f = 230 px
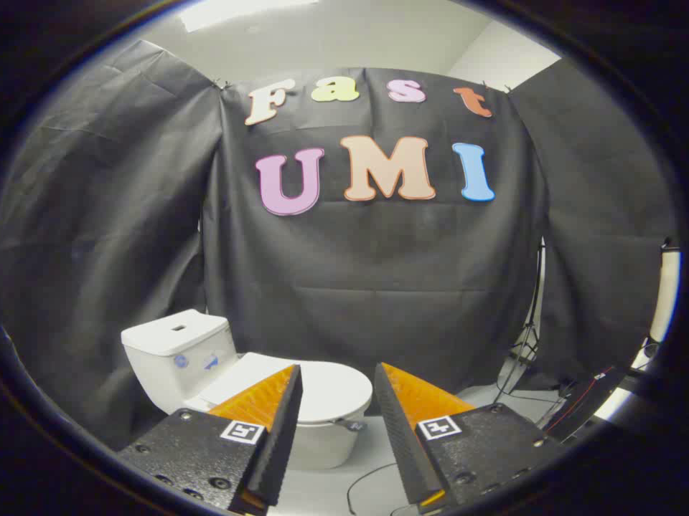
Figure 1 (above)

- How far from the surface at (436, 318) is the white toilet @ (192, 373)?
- 83.8 cm.
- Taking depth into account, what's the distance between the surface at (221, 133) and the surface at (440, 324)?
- 149.7 cm.
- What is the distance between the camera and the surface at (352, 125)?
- 85.9 cm.
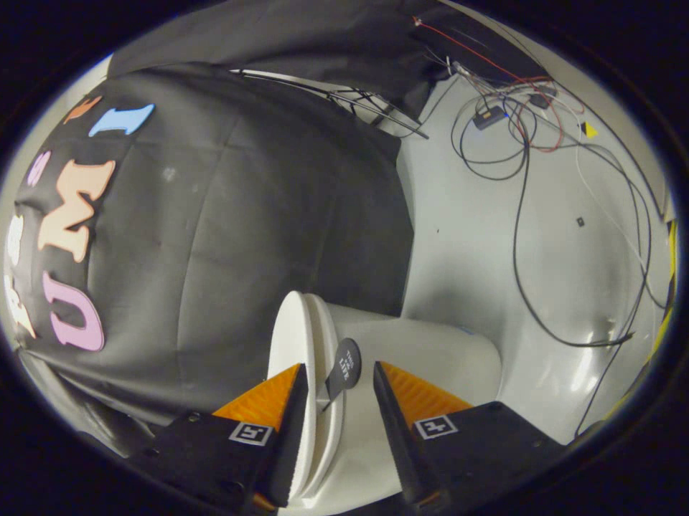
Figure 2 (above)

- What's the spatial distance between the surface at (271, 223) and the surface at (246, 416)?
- 51.8 cm.
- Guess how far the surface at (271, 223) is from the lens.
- 53.6 cm.
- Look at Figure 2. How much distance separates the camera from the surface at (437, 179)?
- 56.0 cm.
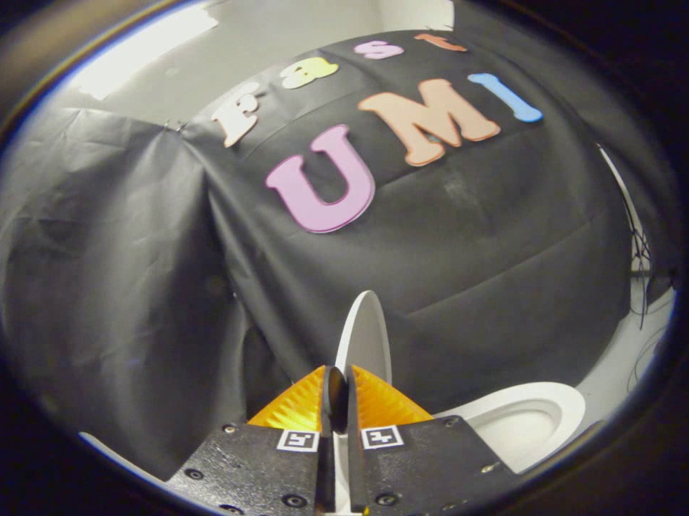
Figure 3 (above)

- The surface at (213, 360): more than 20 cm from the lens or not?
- Yes.
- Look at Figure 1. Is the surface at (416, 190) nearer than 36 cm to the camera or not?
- No.
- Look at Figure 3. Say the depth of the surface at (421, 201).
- 54.0 cm.
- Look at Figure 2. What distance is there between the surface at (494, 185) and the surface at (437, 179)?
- 22.4 cm.
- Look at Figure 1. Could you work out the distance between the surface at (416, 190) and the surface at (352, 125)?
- 44.9 cm.
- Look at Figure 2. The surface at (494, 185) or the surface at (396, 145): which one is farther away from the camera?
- The surface at (396, 145).
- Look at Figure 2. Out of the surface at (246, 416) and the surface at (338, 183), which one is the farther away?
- The surface at (338, 183).
